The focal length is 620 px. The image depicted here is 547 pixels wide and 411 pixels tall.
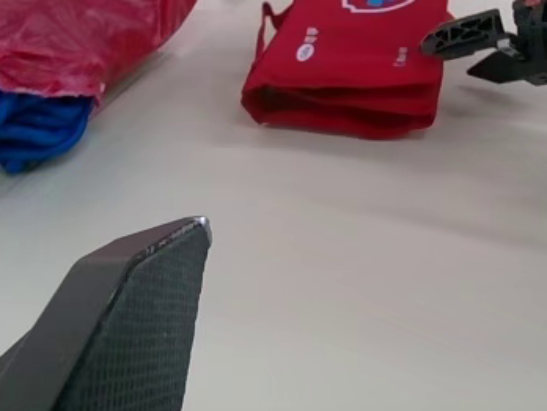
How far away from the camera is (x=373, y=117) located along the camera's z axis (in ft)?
1.554

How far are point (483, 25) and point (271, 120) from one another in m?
0.177

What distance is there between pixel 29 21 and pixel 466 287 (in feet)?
1.193

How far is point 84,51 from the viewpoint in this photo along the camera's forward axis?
495mm

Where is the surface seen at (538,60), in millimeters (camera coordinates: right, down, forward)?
(184, -100, 406)

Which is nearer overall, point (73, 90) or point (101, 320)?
point (101, 320)

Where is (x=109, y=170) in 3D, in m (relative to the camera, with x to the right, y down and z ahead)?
(-0.117, -0.025, 0.465)

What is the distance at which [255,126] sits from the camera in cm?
49.3

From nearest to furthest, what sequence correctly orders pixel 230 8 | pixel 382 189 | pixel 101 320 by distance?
1. pixel 101 320
2. pixel 382 189
3. pixel 230 8

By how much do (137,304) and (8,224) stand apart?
0.387 meters

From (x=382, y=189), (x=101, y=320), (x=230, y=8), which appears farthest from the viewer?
(x=230, y=8)

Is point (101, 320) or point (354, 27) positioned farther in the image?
point (354, 27)

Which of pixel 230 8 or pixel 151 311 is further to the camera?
pixel 230 8

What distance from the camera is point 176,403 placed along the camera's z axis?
89mm

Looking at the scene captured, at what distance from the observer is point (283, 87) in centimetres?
47.1

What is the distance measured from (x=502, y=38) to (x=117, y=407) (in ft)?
1.345

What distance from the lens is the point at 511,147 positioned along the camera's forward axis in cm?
43.3

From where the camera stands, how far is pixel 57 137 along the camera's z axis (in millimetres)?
474

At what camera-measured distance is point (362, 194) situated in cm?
40.9

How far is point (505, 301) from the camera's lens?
32.2cm

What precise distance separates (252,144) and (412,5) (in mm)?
179

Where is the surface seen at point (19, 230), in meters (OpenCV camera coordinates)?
(-0.162, 0.016, 0.424)

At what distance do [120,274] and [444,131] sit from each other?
41.6 cm
